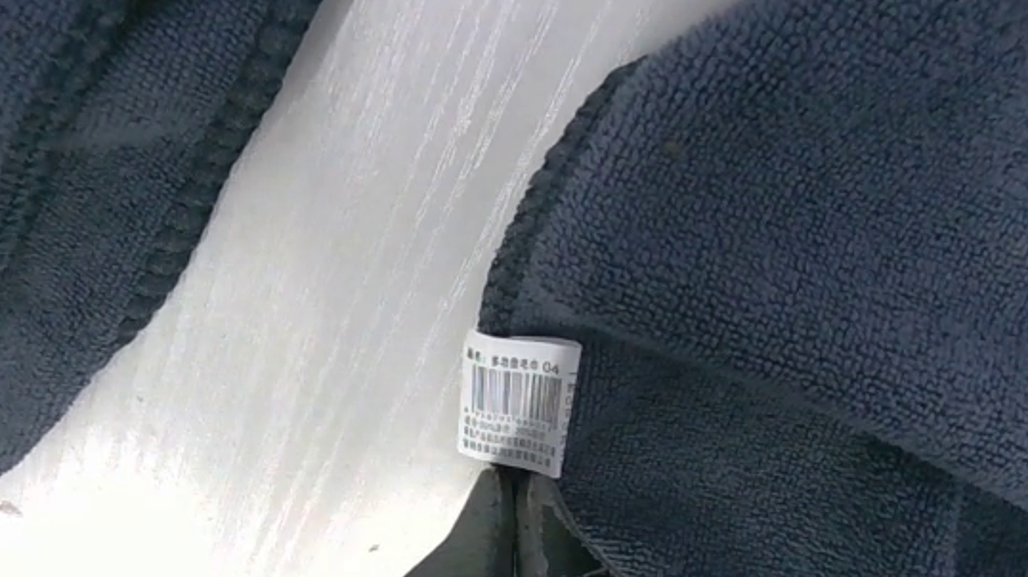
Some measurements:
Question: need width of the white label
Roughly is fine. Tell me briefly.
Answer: Roughly 19 mm.

